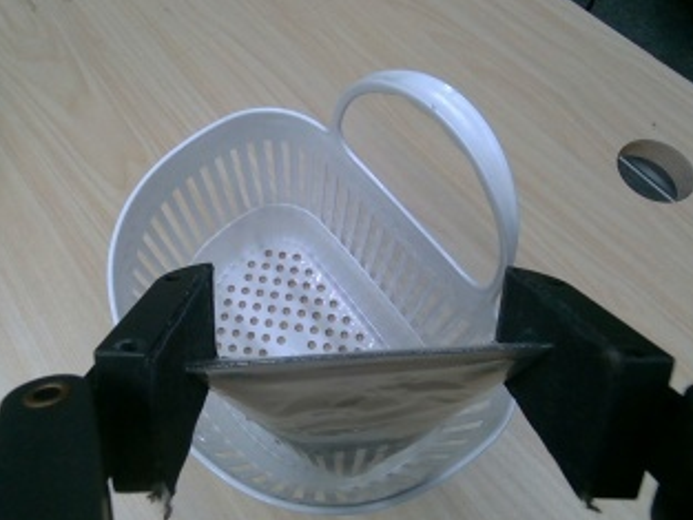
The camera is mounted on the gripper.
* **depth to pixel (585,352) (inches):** 3
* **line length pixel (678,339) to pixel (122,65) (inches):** 16
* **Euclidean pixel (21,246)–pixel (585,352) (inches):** 12
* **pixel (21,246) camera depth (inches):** 11
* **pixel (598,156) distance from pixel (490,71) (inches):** 4
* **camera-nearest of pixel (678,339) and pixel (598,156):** pixel (678,339)
